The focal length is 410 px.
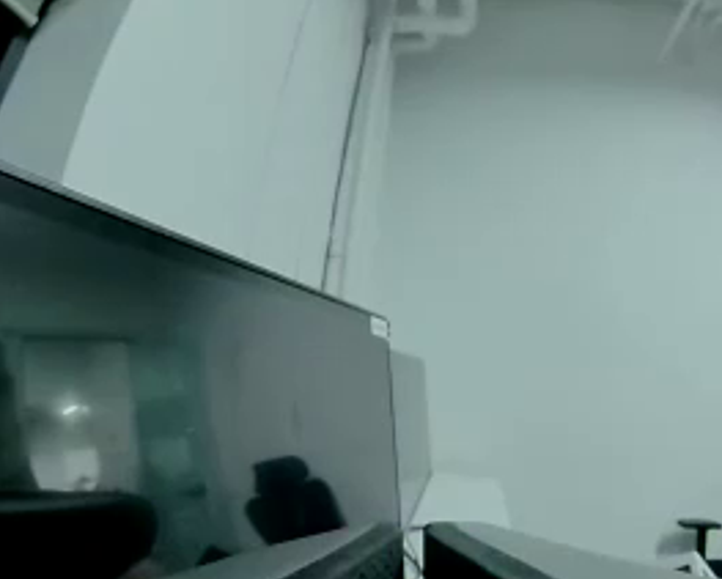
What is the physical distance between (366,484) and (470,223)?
1.751 metres

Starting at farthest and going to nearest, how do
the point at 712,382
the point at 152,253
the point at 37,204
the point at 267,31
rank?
1. the point at 712,382
2. the point at 267,31
3. the point at 152,253
4. the point at 37,204

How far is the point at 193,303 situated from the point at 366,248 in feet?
5.417

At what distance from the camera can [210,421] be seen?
4.53 inches

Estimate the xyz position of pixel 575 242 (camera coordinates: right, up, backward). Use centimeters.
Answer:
(96.0, 22.2, -173.0)

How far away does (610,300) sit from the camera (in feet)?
5.409

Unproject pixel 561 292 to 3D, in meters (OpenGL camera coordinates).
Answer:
(0.876, -0.004, -1.698)

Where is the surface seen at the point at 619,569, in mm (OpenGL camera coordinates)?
(52, -57, -64)

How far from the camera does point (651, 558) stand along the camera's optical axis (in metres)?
1.368

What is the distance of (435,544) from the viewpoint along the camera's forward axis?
0.092 metres

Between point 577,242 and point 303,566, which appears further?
point 577,242

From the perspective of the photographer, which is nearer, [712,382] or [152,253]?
[152,253]

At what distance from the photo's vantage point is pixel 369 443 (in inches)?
8.46

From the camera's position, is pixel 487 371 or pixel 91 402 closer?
pixel 91 402

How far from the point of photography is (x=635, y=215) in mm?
1703

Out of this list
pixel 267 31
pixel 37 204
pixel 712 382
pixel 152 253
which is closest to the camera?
pixel 37 204

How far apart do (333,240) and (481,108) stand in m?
1.071

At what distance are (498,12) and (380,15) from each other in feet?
2.742

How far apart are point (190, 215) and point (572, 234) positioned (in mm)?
1616

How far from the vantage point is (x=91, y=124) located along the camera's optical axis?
1.612 feet

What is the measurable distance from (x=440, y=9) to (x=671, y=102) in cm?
130.9

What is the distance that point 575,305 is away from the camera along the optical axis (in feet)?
5.493

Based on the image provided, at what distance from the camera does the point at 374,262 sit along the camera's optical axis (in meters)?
1.870
